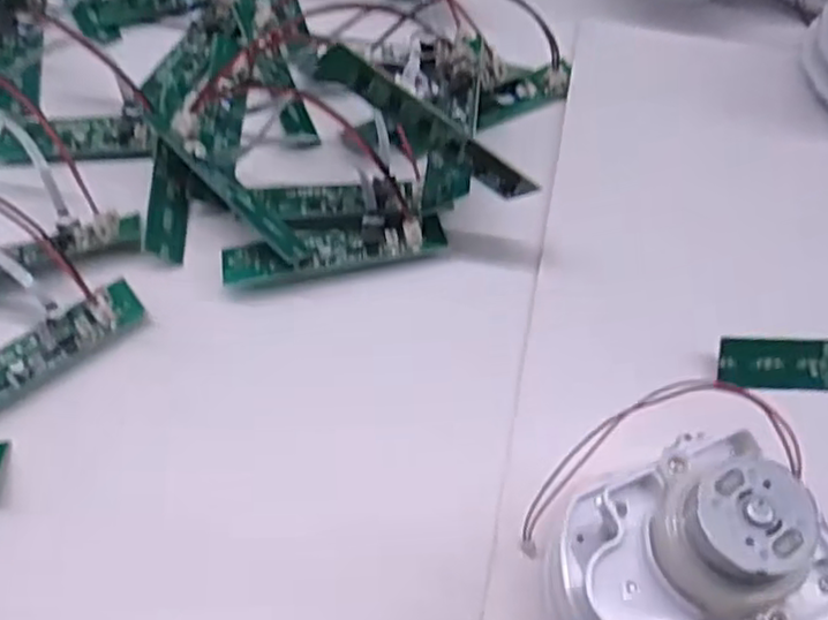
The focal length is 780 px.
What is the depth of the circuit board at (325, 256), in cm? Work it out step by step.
Edge pixels: (221, 270), (442, 226)
Actual span ≈ 8.3 cm
Apparent span = √((442 − 221)² + (270 − 226)²) = 225 px
Distance = focal length × actual span ÷ apparent span = 780 × 8.3 ÷ 225 = 28.8 cm
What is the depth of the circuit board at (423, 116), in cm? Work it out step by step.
Edge pixels: (324, 54), (516, 197)
Actual span ≈ 7.7 cm
Apparent span = √((516 − 324)² + (197 − 54)²) = 239 px
Distance = focal length × actual span ÷ apparent span = 780 × 7.7 ÷ 239 = 25.1 cm
